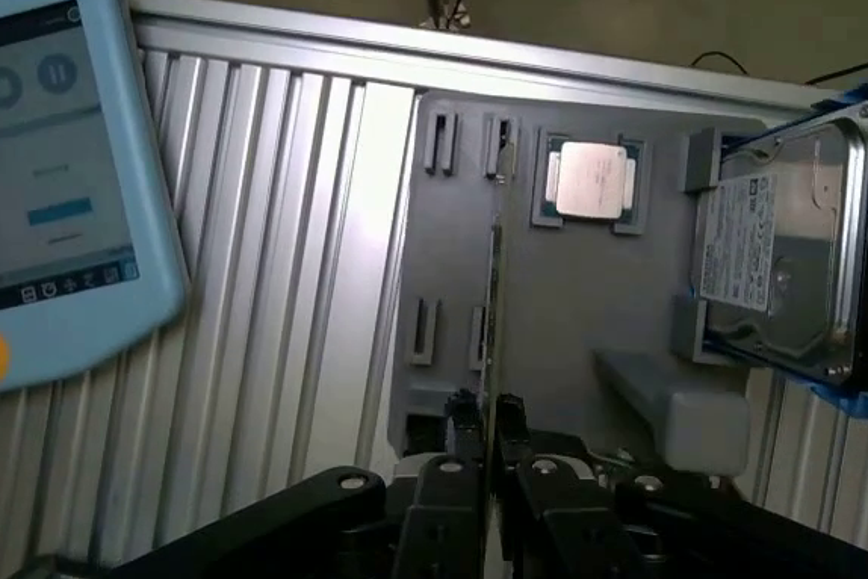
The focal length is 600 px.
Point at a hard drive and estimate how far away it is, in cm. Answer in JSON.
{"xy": [803, 250], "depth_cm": 21.8}
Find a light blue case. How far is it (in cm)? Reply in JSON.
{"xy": [61, 336], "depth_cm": 33.3}
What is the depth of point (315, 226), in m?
0.36
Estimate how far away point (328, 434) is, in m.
0.36
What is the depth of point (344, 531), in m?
0.10
